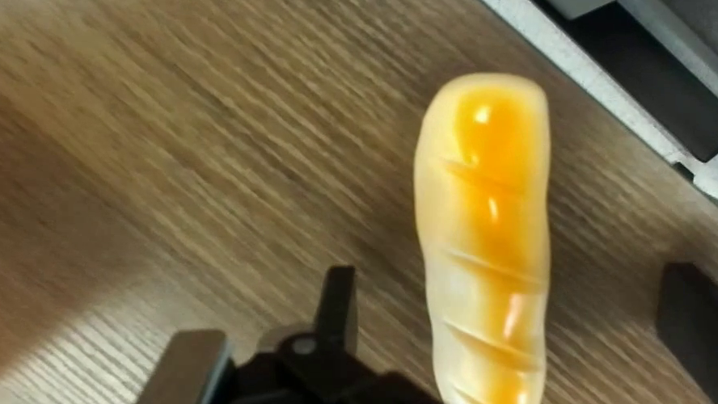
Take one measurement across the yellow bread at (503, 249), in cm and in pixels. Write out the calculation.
True size: about 3.1 cm
Opposite edges: (421, 249), (550, 249)
Apparent size = 550 - 421 = 129 px
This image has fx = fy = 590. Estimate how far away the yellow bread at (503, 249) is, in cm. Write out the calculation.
Distance from the camera = focal length * true size / apparent size = 590 * 3.1 / 129 = 14.2 cm
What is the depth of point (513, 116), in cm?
13.4
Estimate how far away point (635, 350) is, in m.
0.164
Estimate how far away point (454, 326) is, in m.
0.147
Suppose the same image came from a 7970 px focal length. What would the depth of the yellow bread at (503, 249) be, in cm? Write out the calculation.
Distance from the camera = focal length * true size / apparent size = 7970 * 3.1 / 129 = 191.5 cm
